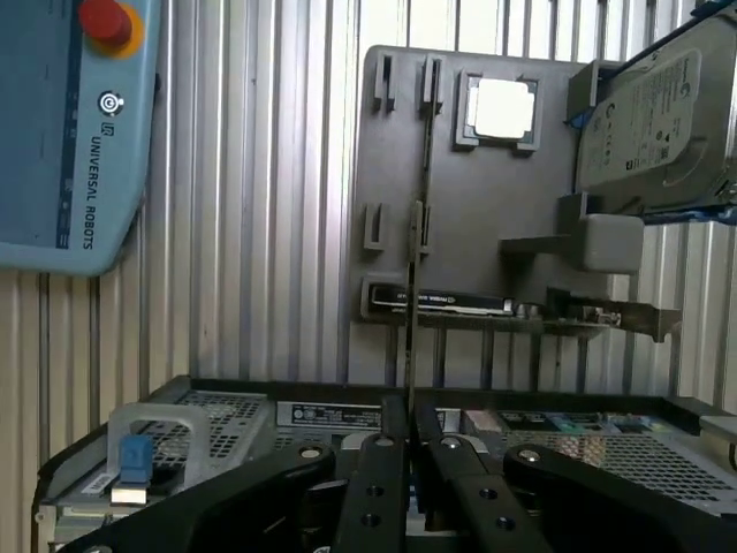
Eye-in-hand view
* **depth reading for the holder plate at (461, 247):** 35.7 cm
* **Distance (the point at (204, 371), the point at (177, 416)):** 13.8 cm
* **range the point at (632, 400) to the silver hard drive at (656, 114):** 21.9 cm
